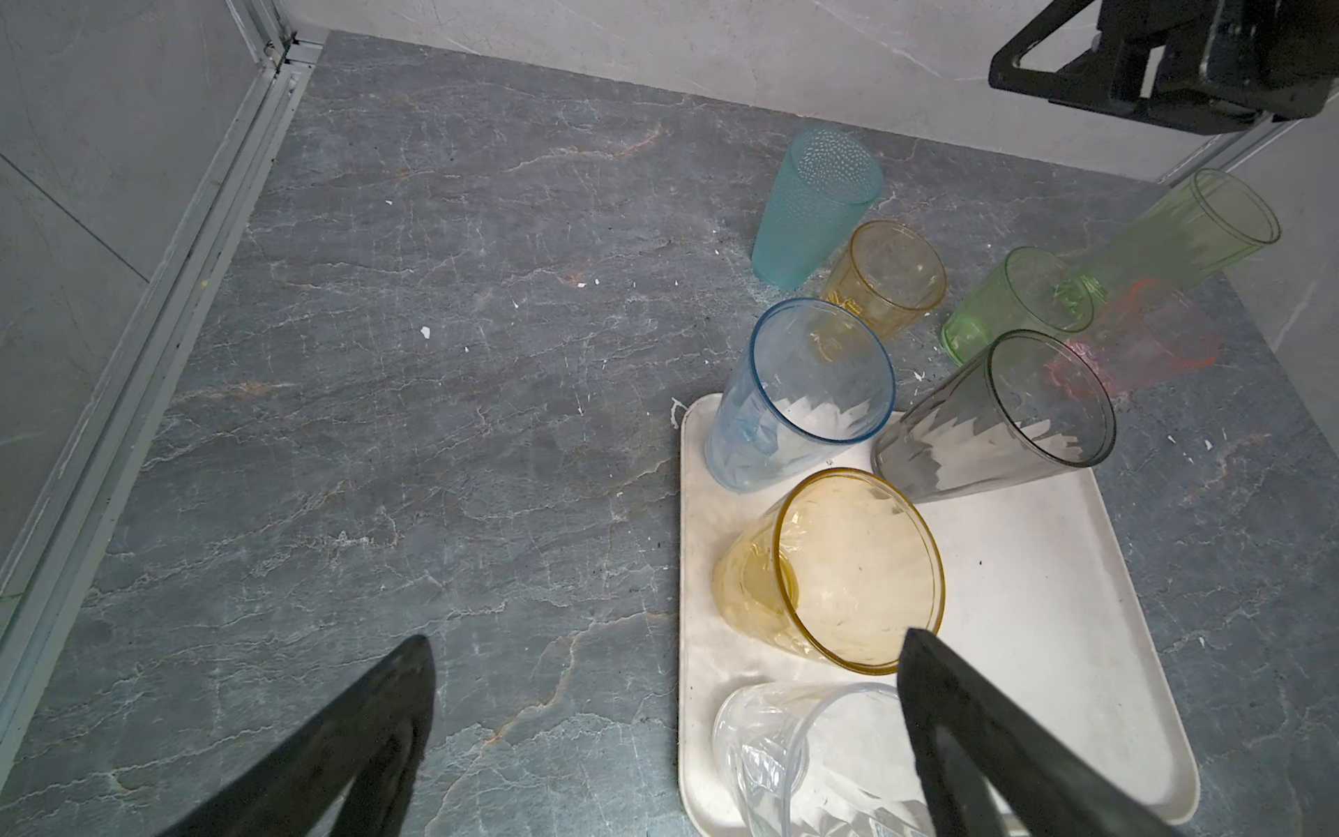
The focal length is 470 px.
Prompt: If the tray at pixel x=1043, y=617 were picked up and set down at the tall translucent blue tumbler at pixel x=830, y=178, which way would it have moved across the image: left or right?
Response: Left

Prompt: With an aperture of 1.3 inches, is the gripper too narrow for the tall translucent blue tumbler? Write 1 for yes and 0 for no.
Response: 1

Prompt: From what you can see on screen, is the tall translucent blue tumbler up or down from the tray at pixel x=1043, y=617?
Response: Up

